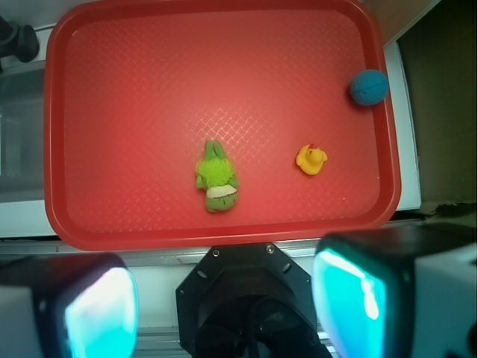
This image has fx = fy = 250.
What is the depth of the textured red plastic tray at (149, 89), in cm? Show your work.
Real span ≈ 40.1 cm
Edge pixels: (44, 125), (393, 125)
Apparent span = 393 − 44 = 349 px
Distance from the camera = focal length × real span / apparent span = 250 × 40.1 / 349 = 28.7 cm
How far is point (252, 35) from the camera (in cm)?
29.4
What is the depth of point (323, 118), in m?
0.291
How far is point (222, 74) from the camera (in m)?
0.291
